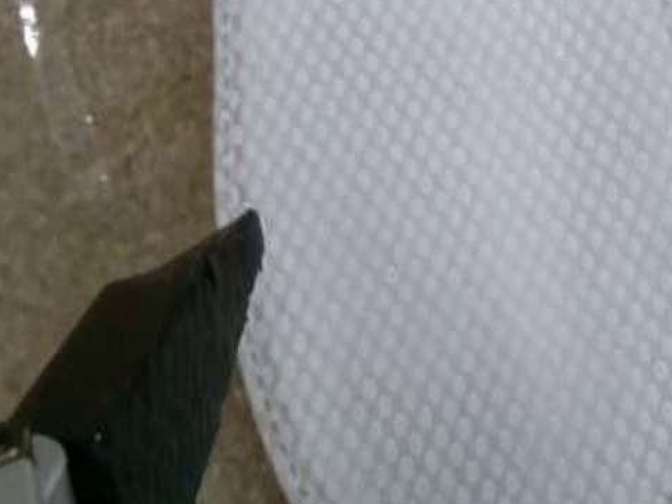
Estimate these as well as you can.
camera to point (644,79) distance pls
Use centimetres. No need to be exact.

As far as I can tell, point (644,79) is 15 centimetres from the camera.

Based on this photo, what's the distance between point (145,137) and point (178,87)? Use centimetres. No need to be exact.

As the crow flies, point (145,137) to point (178,87) is 1 centimetre.

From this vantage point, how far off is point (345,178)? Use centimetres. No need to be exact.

Point (345,178) sits 16 centimetres from the camera.

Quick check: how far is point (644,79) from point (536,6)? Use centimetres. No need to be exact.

The vector from point (644,79) to point (536,6) has a length of 3 centimetres.

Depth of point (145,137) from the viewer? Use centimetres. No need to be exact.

The estimated depth of point (145,137) from the camera is 17 centimetres.

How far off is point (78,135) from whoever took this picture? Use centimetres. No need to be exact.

The camera is separated from point (78,135) by 17 centimetres.

